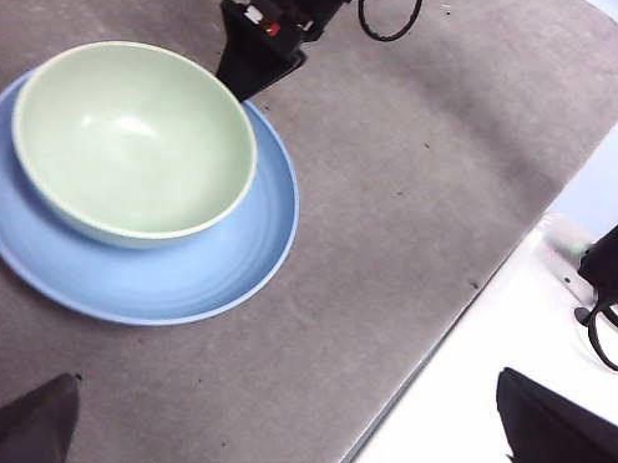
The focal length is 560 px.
depth check: the blue plate located at <170, 275> vs pixel <405, 204>, which is farther
pixel <405, 204>
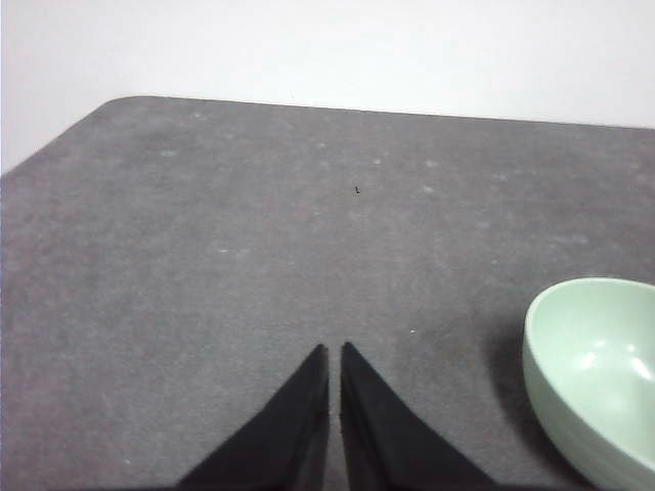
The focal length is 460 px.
depth check: the green bowl located at <596, 377> vs pixel <212, 464>, which is farther
the green bowl located at <596, 377>
